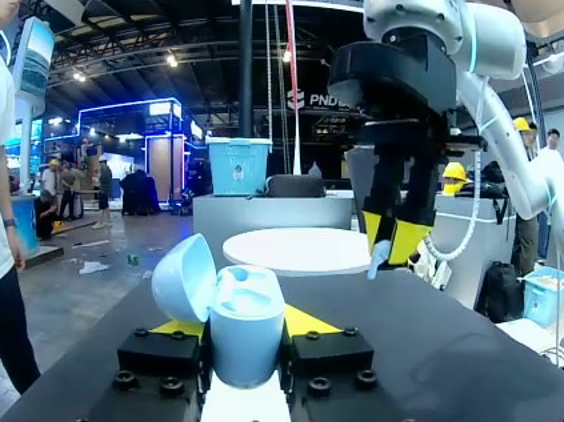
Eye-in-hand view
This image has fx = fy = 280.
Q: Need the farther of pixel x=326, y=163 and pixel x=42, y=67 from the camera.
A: Pixel x=326, y=163.
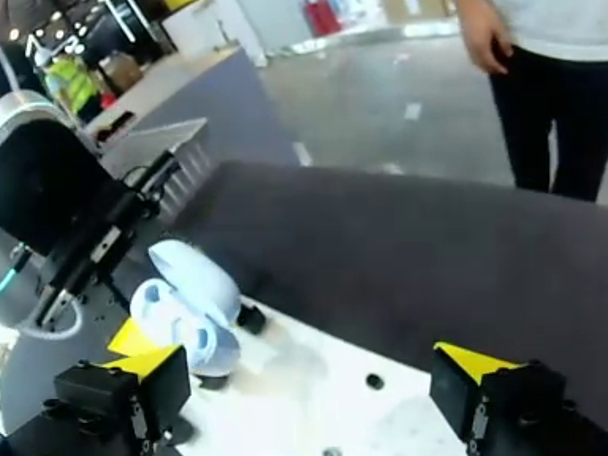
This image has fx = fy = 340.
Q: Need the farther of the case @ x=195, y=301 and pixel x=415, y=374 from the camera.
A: Pixel x=415, y=374.
